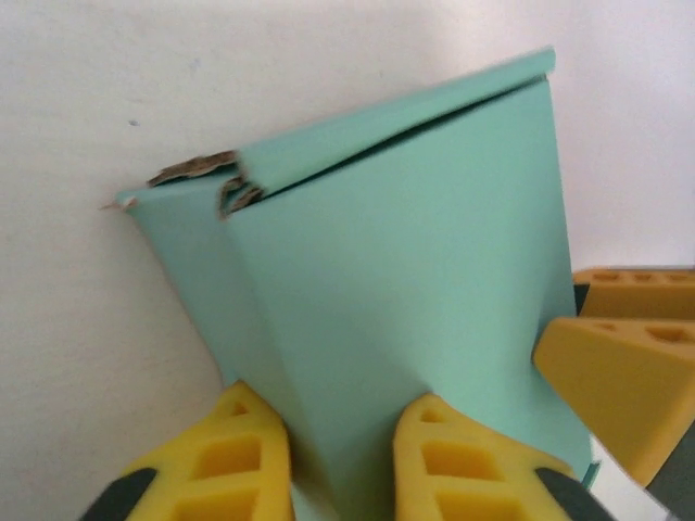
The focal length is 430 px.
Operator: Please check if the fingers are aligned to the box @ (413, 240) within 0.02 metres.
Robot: no
